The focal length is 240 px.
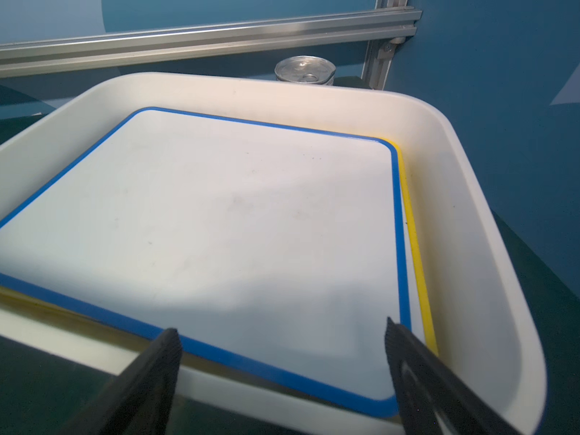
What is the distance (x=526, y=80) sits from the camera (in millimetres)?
232

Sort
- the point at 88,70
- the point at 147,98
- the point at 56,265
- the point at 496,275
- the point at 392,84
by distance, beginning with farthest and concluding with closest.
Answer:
the point at 392,84 → the point at 88,70 → the point at 147,98 → the point at 56,265 → the point at 496,275

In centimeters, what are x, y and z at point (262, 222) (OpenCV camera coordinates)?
(-2.2, 0.3, 19.2)

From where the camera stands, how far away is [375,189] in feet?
0.707

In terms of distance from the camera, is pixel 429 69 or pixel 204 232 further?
pixel 429 69

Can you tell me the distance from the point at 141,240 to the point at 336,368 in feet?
0.499

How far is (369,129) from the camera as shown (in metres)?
0.262

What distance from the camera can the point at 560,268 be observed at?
22.6 centimetres

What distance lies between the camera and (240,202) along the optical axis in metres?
0.201

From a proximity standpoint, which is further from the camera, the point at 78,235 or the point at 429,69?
the point at 429,69

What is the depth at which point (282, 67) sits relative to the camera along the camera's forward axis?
0.310 metres

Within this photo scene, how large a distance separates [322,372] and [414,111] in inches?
8.60

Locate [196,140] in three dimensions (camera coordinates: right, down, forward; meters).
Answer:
(-0.098, -0.075, 0.246)

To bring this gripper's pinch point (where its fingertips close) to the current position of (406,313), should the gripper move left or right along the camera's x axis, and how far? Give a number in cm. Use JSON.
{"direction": "right", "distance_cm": 7.8}

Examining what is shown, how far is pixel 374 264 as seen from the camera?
0.177m

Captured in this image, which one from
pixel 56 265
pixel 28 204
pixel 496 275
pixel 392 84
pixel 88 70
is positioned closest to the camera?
pixel 496 275

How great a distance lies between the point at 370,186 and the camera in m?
0.217

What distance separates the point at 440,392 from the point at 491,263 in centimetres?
9.8

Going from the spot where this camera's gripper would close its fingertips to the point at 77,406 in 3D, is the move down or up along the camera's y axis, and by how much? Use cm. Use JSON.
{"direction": "down", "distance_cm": 6.0}

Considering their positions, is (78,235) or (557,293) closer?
(78,235)

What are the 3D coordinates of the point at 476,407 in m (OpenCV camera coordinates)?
(0.046, 0.044, 0.065)

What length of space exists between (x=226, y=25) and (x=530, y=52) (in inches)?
13.65

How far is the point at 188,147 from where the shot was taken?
239 mm

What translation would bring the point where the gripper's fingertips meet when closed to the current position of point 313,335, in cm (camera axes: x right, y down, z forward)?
(1.9, 2.1, 5.7)

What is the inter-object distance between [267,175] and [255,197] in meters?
0.027

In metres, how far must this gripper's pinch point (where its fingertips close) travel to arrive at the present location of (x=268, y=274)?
0.074

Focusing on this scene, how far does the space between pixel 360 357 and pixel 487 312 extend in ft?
0.228
